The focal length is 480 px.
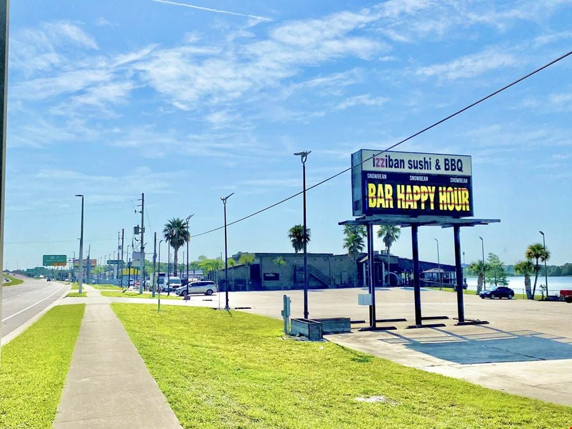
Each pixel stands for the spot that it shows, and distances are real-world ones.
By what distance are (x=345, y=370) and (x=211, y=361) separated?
12.6ft

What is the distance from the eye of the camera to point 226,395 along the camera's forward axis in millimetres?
9734

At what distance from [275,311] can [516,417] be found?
28326mm

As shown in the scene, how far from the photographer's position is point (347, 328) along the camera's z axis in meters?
23.7

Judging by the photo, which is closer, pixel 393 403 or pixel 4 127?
pixel 4 127

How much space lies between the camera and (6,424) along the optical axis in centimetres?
769

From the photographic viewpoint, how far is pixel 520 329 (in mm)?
24391

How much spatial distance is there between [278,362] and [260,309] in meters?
24.1

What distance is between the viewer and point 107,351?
565 inches

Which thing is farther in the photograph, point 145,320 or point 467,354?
point 145,320

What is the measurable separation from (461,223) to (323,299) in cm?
2946

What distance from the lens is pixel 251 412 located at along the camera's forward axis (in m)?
8.55

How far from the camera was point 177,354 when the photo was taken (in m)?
14.6

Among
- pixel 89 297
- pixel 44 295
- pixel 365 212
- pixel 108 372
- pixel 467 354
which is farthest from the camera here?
pixel 44 295

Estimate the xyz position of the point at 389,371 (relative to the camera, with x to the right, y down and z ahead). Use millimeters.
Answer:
(2900, 4408, 13492)

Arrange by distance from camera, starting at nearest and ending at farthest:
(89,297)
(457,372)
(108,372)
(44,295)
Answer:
1. (108,372)
2. (457,372)
3. (89,297)
4. (44,295)

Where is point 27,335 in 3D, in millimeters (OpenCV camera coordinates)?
(-10099, 4720, 18781)

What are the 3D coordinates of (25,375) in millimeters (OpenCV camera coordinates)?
(-6045, 3726, 11133)

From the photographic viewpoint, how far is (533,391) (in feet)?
37.3

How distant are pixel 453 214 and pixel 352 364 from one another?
1393cm

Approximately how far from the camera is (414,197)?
25.1m

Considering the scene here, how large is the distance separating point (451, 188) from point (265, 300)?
29.4m

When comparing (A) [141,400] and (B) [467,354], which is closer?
(A) [141,400]
